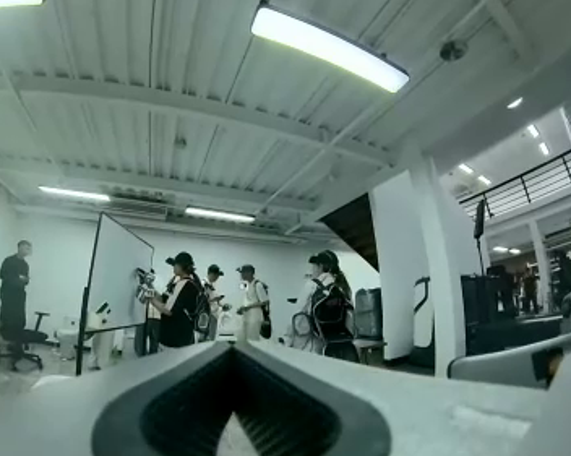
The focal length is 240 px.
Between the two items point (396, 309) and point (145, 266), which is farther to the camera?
point (396, 309)

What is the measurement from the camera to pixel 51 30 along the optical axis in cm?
92.1

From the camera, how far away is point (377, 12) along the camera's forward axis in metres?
1.32

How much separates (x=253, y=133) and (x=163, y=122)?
0.96 meters

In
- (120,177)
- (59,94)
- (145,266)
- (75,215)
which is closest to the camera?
(59,94)

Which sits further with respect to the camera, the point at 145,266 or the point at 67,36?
the point at 145,266

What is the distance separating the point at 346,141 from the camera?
102.75 inches

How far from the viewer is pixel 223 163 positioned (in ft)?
9.79

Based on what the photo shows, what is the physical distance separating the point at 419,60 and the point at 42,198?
542.8 centimetres

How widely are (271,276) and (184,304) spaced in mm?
2936

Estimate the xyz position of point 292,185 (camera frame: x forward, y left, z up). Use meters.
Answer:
(3.685, -0.118, 0.632)

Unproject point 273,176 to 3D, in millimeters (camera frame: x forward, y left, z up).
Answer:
(3411, 159, 730)

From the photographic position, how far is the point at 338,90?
2.00m

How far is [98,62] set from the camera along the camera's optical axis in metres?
1.33

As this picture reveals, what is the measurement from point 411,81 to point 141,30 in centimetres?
219.3

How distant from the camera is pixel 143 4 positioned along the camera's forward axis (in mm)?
1032

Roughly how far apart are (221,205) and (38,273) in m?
3.43

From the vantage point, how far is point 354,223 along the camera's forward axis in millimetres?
4141

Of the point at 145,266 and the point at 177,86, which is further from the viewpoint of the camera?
the point at 145,266

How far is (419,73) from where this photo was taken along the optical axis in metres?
1.82

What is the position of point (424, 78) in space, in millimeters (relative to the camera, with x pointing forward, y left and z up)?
(1872, -1258, 1254)

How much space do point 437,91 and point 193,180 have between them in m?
3.14

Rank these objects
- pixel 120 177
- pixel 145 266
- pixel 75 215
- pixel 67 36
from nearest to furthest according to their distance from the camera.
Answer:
pixel 67 36 → pixel 145 266 → pixel 120 177 → pixel 75 215
